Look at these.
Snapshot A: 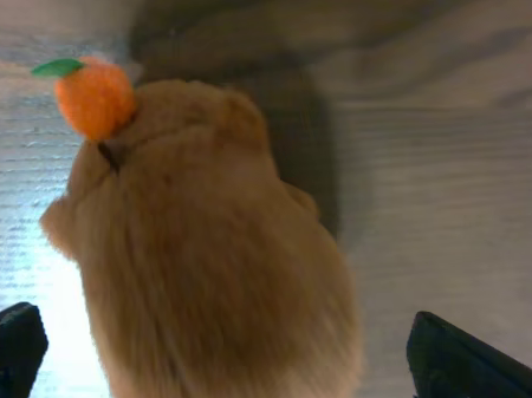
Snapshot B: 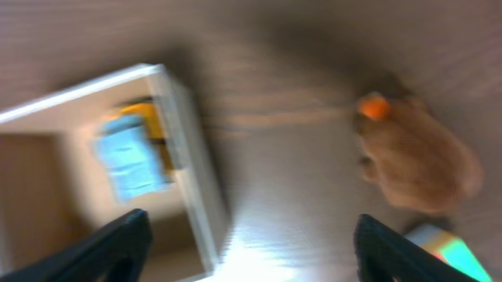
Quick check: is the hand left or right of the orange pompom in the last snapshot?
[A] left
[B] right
A
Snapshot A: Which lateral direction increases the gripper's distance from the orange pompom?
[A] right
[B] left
A
